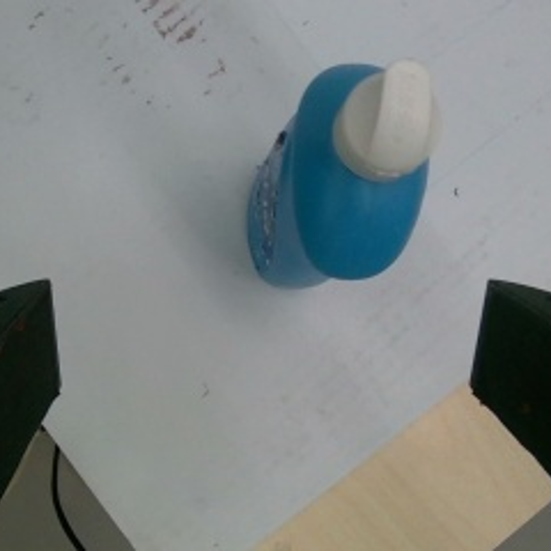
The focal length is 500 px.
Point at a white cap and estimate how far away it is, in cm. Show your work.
Position in the image: (389, 120)
Opposite edges: (370, 76), (403, 174)
Apparent size = √((403 - 370)² + (174 - 76)²) = 103 px
True size ≈ 3.2 cm
Distance from the camera = focal length × true size / apparent size = 500 × 3.2 / 103 = 15.5 cm
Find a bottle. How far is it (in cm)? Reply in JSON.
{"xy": [340, 177], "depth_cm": 17.7}
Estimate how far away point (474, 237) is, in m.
0.35
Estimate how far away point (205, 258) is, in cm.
34.3
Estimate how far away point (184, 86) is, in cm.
34.8
